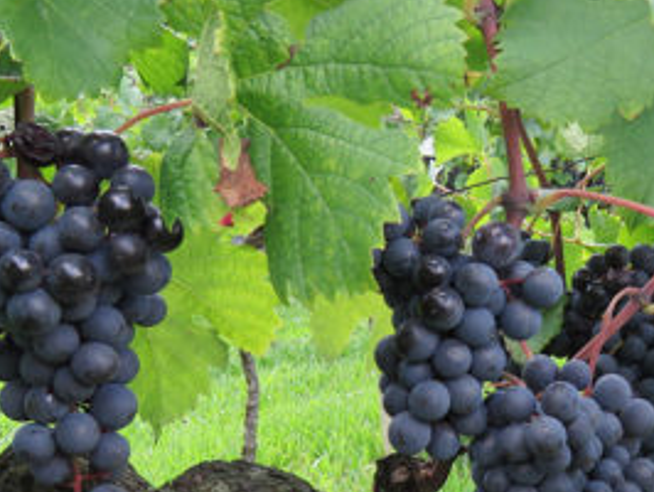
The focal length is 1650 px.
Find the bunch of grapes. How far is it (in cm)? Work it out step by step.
Pixel: (453, 321)
Edges: (424, 448), (463, 212)
Size in pixels = sqrt((463 - 424)**2 + (448 - 212)**2) = 239 px
Physical size ~ 8.2 cm
Distance from the camera = focal length * physical size / size in pixels = 1650 * 8.2 / 239 = 56.6 cm
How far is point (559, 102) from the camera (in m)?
0.588
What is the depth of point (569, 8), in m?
0.587
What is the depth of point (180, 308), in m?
0.620
